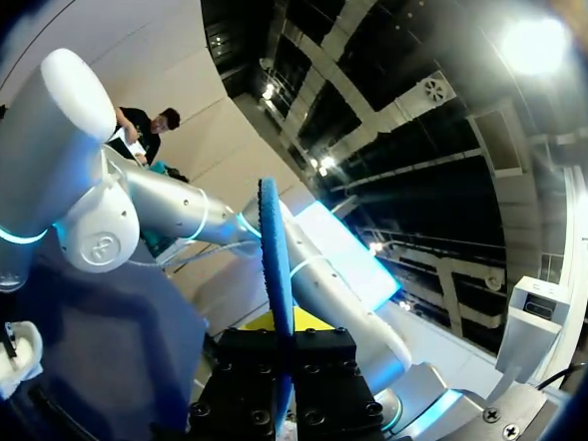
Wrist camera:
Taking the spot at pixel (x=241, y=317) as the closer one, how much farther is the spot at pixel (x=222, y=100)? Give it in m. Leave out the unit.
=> 0.35
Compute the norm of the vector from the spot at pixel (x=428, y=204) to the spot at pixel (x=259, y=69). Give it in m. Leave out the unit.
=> 6.91
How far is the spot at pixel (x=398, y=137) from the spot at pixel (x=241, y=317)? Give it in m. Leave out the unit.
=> 4.82
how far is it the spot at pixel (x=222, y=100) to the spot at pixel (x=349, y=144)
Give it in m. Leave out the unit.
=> 4.12
